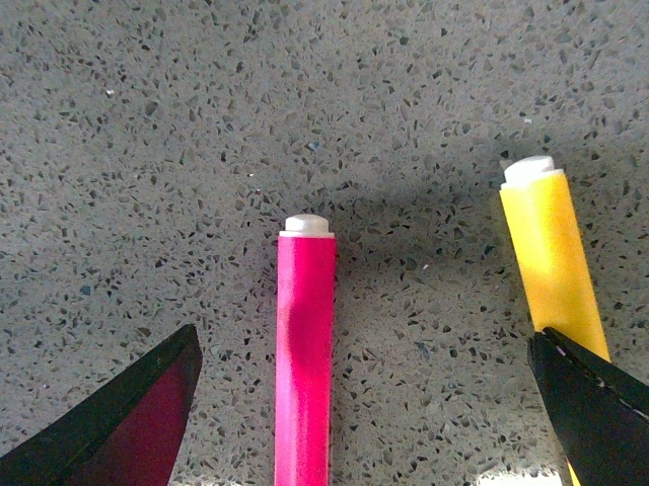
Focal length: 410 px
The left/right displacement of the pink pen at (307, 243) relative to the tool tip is 12 mm left.
